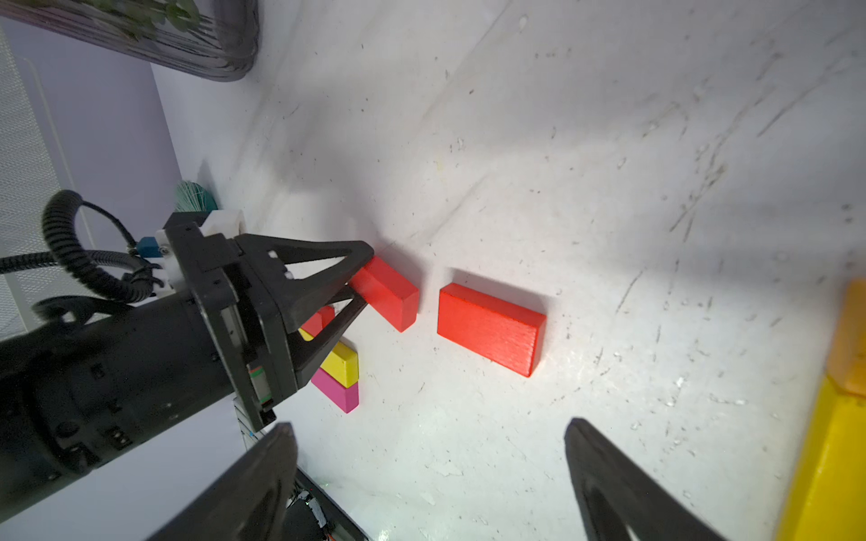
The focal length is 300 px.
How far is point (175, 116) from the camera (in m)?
0.44
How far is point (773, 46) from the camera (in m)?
0.09
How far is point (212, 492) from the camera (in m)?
0.07
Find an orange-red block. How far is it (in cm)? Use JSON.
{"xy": [489, 320], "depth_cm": 16.0}
